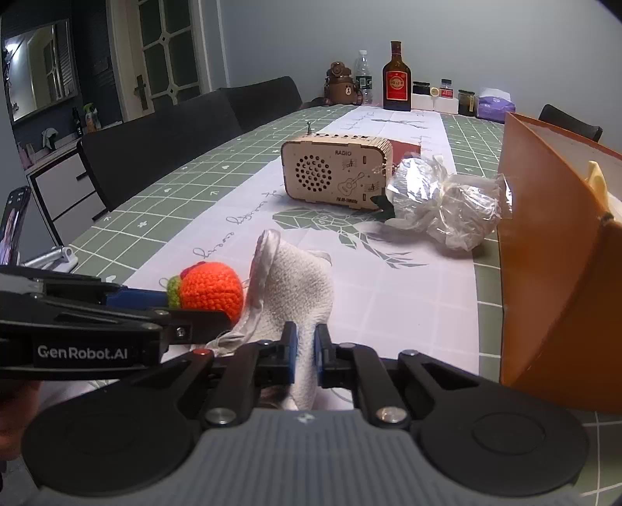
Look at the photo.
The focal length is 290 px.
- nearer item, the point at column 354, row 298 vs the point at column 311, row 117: The point at column 354, row 298.
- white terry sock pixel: column 299, row 272
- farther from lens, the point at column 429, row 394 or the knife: No knife in this image.
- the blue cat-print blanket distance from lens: No blue cat-print blanket in this image.
